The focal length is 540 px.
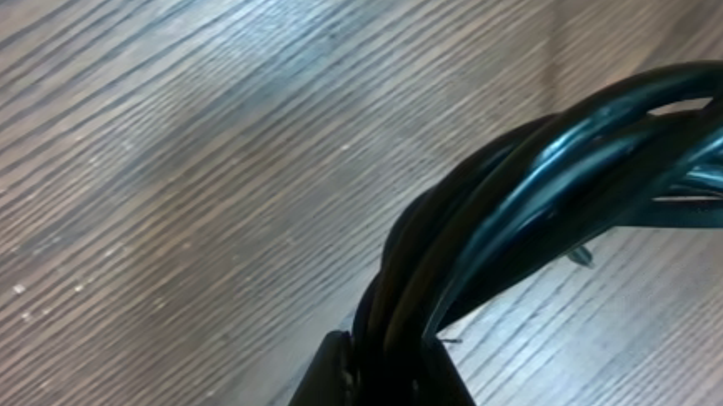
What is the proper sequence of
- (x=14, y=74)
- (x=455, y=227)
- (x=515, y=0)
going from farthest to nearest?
(x=515, y=0) → (x=14, y=74) → (x=455, y=227)

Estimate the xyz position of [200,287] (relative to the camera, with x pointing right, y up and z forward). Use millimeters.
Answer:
(-61, -32, 215)

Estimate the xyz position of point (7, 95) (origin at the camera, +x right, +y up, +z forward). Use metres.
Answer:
(-0.122, 0.037, 0.192)

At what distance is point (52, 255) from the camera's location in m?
0.20

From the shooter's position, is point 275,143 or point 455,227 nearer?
point 455,227

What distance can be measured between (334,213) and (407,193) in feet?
0.10

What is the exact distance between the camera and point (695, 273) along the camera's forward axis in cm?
24.9

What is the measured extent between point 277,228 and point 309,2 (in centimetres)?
8.7

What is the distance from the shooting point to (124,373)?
216mm

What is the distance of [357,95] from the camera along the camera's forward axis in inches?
8.26

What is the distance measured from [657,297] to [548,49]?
128mm

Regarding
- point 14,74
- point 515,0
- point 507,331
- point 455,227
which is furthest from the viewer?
point 507,331

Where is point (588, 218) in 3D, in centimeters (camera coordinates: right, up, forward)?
(3.7, -0.3, 8.7)

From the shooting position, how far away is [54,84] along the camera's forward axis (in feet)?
0.64

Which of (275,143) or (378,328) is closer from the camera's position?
(378,328)

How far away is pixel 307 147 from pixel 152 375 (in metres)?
0.11

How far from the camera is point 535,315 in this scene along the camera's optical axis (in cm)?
24.0

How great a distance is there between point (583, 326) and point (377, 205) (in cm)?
11.4

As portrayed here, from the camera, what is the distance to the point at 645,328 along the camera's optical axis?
0.25m

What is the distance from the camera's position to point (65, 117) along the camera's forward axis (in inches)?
7.72

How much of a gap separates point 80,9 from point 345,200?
0.382 ft

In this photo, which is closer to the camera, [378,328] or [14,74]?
[378,328]

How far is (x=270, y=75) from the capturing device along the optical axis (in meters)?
0.20
